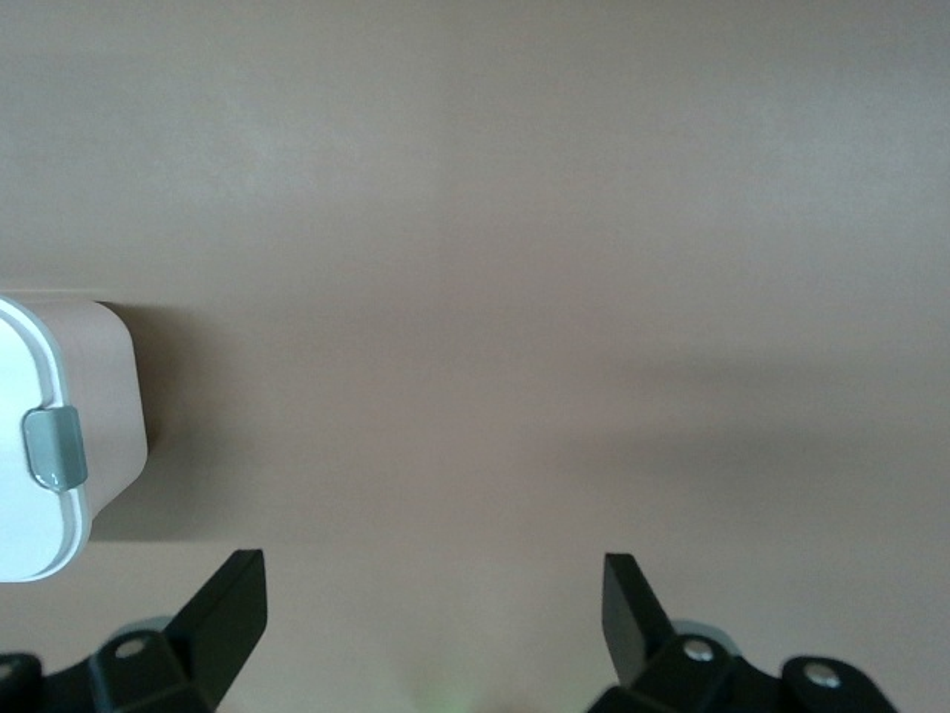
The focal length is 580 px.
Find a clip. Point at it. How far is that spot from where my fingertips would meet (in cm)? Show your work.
Where the fingertips would meet: pixel (440, 568), depth ≈ 16.4 cm
Clip: pixel (54, 449), depth ≈ 40.9 cm
Ahead = object depth - fingertip depth = 40.9 - 16.4 = 24.5 cm
Right of the fingertips ≈ -29.4 cm
Down from the fingertips ≈ 0.5 cm
Distance = sqrt(ahead^2 + right^2 + down^2) = sqrt(24.5^2 + (-29.4)^2 + 0.5^2) = 38.3 cm
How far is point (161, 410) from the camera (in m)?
0.586
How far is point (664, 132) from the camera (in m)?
0.517
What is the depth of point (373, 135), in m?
0.523
